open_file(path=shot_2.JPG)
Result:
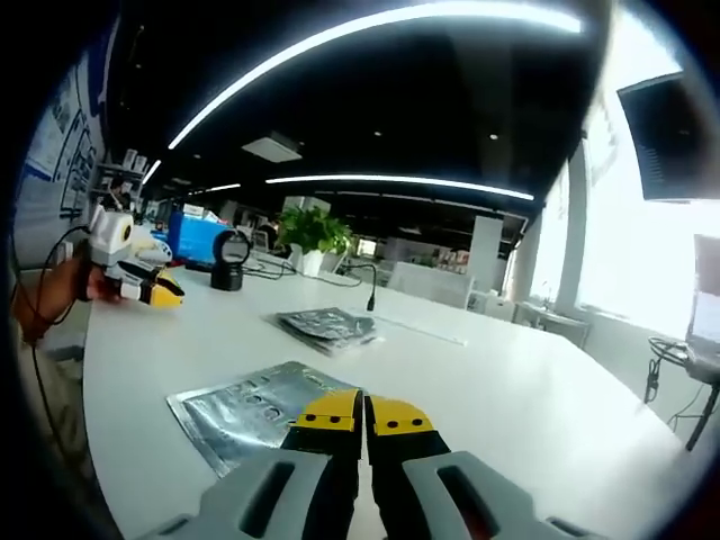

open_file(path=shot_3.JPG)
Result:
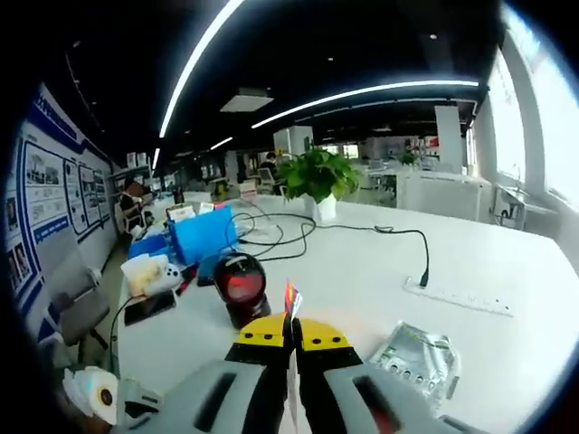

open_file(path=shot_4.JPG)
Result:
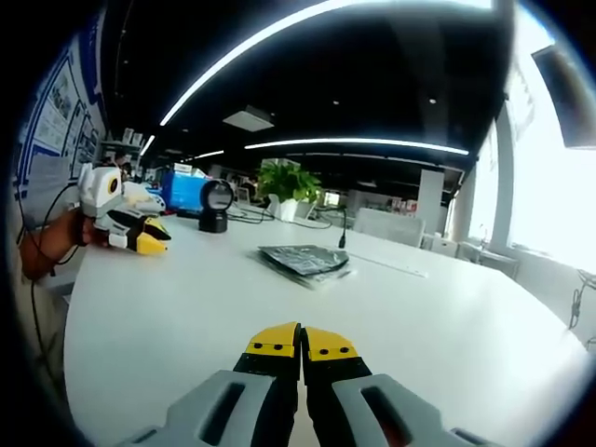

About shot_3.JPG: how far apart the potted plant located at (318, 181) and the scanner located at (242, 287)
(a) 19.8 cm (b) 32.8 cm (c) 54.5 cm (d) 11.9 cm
(c) 54.5 cm
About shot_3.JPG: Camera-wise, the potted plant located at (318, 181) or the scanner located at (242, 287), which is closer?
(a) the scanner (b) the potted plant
(a) the scanner
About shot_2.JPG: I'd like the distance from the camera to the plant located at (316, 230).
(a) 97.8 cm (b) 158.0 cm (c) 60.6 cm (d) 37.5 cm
(a) 97.8 cm
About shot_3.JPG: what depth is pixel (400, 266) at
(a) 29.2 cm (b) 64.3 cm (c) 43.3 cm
(c) 43.3 cm
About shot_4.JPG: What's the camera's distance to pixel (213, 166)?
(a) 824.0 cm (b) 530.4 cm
(b) 530.4 cm
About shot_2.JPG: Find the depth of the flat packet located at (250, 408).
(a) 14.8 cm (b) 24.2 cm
(a) 14.8 cm
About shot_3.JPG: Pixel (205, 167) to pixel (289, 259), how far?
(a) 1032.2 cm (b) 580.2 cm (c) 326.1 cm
(b) 580.2 cm
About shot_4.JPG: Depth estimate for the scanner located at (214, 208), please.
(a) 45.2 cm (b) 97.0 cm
(a) 45.2 cm
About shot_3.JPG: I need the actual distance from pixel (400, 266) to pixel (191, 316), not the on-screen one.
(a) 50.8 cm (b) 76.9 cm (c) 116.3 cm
(a) 50.8 cm
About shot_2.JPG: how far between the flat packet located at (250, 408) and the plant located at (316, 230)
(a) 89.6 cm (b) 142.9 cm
(a) 89.6 cm
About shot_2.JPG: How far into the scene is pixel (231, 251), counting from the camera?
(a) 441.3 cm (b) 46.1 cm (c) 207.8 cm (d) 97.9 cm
(b) 46.1 cm
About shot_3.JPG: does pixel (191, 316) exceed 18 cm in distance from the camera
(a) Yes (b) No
(a) Yes
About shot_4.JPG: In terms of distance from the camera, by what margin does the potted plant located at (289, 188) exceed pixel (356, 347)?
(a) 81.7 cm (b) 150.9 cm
(a) 81.7 cm
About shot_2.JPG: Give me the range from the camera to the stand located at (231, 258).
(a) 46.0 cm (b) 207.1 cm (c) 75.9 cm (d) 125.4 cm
(a) 46.0 cm
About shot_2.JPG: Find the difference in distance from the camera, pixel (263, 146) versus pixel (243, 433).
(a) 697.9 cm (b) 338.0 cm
(b) 338.0 cm
